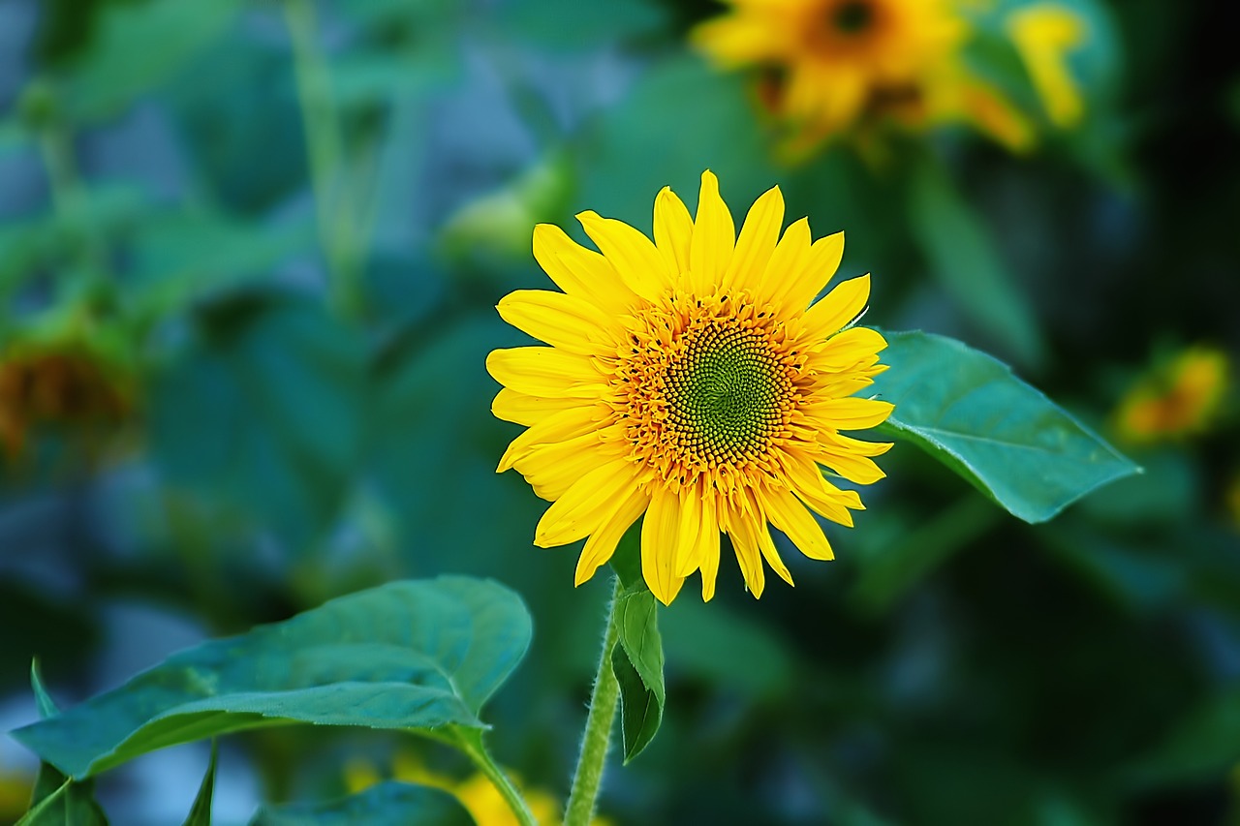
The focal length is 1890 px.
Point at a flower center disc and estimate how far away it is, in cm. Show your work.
Pixel: (726, 393)
Edges: (720, 460), (730, 329)
Apparent span = sqrt((730 - 720)^2 + (460 - 329)^2) = 131 px
True span: about 3.8 cm
Distance from the camera = focal length * true span / apparent span = 1890 * 3.8 / 131 = 54.8 cm
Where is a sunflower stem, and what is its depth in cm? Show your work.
Pixel: (597, 727)
Edges: (579, 824), (619, 581)
Apparent span = sqrt((619 - 579)^2 + (824 - 581)^2) = 246 px
True span: about 6.8 cm
Distance from the camera = focal length * true span / apparent span = 1890 * 6.8 / 246 = 52.2 cm
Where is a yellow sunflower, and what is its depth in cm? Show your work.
Pixel: (691, 391)
Edges: (658, 596), (713, 175)
Apparent span = sqrt((713 - 658)^2 + (596 - 175)^2) = 425 px
True span: about 11.8 cm
Distance from the camera = focal length * true span / apparent span = 1890 * 11.8 / 425 = 52.5 cm
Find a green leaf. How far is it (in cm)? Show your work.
Pixel: (310, 674)
Edges: (20, 741), (530, 626)
Apparent span = sqrt((530 - 20)^2 + (741 - 626)^2) = 523 px
True span: about 15.1 cm
Distance from the camera = focal length * true span / apparent span = 1890 * 15.1 / 523 = 54.6 cm
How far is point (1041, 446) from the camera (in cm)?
54.3
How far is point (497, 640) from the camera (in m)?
0.557
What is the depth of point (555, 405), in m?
0.523
